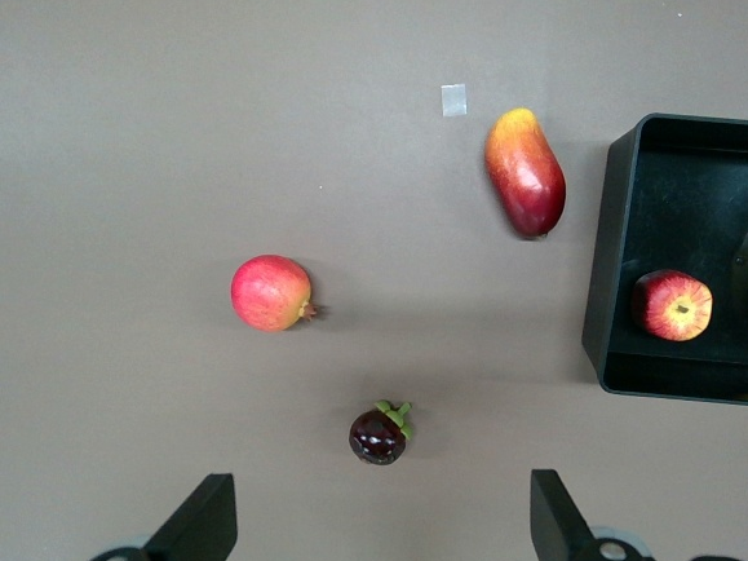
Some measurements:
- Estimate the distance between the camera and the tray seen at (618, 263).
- about 16.7 inches
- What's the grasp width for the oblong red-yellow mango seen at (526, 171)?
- about 2.4 inches
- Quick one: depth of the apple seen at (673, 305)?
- about 18.1 inches
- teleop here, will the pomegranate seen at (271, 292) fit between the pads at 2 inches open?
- no
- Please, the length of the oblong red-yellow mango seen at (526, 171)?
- about 4.5 inches
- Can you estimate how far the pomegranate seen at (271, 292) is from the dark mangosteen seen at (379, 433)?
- about 7.1 inches
